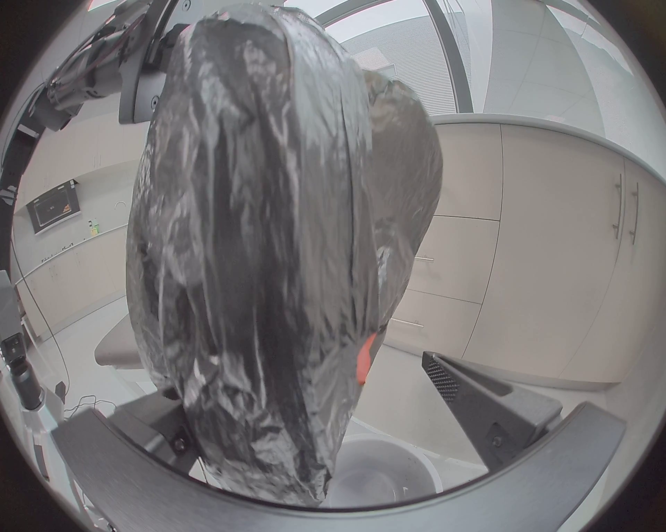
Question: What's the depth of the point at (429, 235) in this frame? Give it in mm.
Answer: 467 mm

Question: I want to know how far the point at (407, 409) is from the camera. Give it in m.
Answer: 0.454 m

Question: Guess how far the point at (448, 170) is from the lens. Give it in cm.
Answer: 37.7 cm

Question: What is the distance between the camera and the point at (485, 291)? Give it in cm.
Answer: 40.8 cm

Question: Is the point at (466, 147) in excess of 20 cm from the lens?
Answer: yes

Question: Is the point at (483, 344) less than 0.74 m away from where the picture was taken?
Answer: yes

